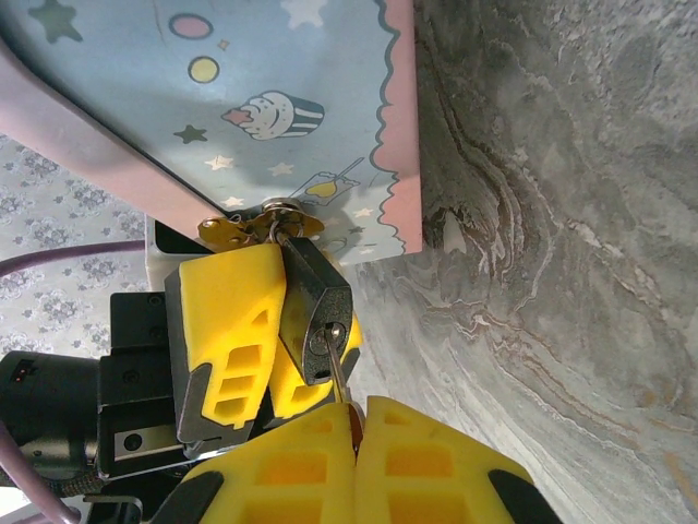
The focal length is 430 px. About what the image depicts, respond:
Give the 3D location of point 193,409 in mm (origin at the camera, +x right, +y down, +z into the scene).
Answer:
(-47, 44, 128)

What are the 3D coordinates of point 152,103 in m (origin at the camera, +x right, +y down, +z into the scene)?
(-0.038, -0.030, 0.080)

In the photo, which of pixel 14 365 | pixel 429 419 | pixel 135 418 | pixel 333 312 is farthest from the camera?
pixel 14 365

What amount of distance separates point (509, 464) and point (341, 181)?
0.083 metres

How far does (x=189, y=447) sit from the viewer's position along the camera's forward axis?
0.477 ft

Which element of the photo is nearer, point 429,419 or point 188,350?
point 429,419

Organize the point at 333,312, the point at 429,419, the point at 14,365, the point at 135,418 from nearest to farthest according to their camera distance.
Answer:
the point at 429,419, the point at 333,312, the point at 135,418, the point at 14,365

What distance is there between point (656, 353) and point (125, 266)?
74.0 centimetres

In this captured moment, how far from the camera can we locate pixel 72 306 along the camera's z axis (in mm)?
677

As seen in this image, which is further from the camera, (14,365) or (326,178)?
(14,365)

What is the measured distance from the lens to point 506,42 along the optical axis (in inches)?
4.79

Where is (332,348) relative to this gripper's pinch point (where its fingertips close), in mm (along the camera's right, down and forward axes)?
(-6, -12, 24)

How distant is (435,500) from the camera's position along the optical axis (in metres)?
0.059

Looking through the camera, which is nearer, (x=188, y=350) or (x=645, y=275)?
(x=645, y=275)

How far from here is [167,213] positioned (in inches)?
4.59

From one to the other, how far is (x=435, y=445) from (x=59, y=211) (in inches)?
30.64

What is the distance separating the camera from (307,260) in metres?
0.116

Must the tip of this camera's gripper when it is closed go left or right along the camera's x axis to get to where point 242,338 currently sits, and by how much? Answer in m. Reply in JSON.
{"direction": "left", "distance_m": 0.031}

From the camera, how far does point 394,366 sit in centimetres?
29.9

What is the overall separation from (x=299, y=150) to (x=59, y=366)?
189 millimetres

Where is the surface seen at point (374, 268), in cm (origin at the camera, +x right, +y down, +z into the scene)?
(1.8, 0.4, 31.9)

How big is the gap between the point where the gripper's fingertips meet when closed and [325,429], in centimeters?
1.8

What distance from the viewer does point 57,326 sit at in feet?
2.207

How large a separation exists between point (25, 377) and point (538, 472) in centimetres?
22.5

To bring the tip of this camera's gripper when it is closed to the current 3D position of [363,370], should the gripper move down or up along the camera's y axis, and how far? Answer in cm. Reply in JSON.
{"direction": "down", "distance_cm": 7.2}

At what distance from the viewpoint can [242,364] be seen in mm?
125

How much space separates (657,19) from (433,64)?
10.5cm
